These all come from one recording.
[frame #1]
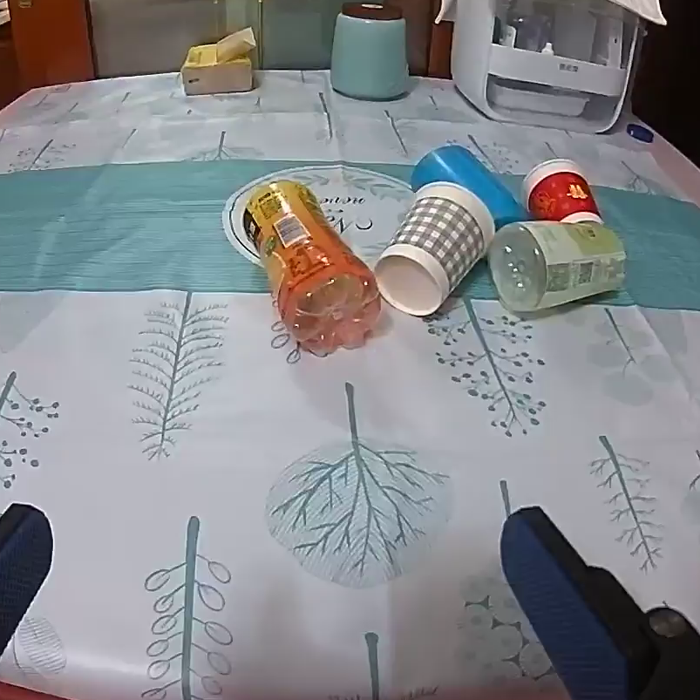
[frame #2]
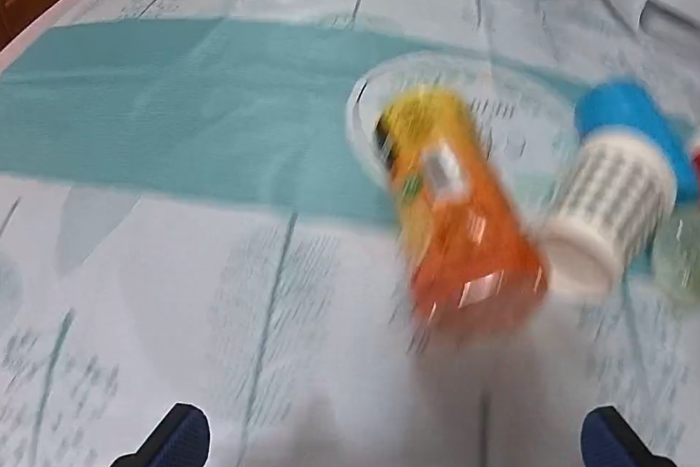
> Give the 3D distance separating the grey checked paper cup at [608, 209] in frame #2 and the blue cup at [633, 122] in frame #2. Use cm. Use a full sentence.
Measured in 3D, the distance from the grey checked paper cup at [608, 209] in frame #2 to the blue cup at [633, 122] in frame #2 is 11cm.
